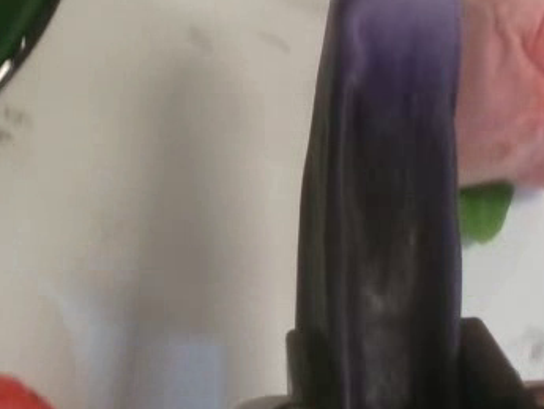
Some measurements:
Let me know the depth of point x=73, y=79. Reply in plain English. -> The z-distance from the camera to point x=73, y=79 is 11.6 in.
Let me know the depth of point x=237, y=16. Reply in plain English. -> The z-distance from the camera to point x=237, y=16 is 12.5 in.
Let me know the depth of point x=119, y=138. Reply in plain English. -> The z-distance from the camera to point x=119, y=138 is 11.6 in.
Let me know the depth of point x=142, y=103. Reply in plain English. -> The z-distance from the camera to point x=142, y=103 is 11.8 in.
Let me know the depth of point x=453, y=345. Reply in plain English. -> The z-distance from the camera to point x=453, y=345 is 6.7 in.
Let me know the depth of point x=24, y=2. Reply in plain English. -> The z-distance from the camera to point x=24, y=2 is 10.6 in.
